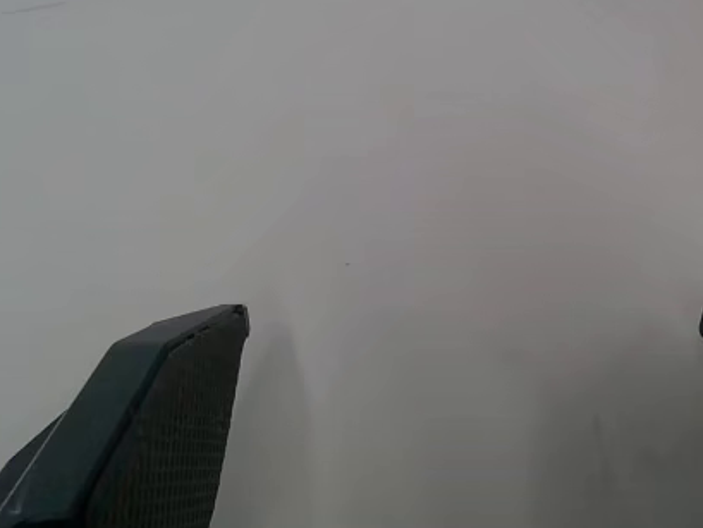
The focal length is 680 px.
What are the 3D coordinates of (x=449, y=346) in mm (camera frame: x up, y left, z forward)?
(-14, -17, 113)

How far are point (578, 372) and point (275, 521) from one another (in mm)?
51

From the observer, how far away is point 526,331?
11.2cm

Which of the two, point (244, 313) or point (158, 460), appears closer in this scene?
point (158, 460)

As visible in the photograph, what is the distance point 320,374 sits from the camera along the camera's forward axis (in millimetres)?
114

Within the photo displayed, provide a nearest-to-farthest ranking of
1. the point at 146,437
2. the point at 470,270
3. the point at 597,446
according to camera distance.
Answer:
the point at 146,437
the point at 597,446
the point at 470,270

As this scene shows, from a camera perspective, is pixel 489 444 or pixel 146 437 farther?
pixel 489 444

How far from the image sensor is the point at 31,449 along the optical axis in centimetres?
6.7

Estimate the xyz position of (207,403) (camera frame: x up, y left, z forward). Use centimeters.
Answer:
(-1.7, 1.8, 8.5)

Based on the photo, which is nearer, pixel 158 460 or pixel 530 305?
pixel 158 460

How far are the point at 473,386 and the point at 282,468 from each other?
0.032m

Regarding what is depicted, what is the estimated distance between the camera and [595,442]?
3.82 inches

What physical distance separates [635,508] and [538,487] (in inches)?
0.52

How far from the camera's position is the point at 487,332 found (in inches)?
4.48

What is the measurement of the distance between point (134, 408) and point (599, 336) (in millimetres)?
74

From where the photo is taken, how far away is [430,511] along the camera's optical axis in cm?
9.5

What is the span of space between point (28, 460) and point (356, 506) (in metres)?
0.048

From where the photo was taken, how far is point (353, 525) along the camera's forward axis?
0.096 metres

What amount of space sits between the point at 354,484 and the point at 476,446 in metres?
0.019

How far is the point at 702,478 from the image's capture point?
0.295ft

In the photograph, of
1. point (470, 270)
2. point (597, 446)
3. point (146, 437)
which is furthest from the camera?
point (470, 270)

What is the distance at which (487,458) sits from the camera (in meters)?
0.099

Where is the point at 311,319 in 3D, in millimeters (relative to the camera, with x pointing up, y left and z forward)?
(-10, 7, 122)
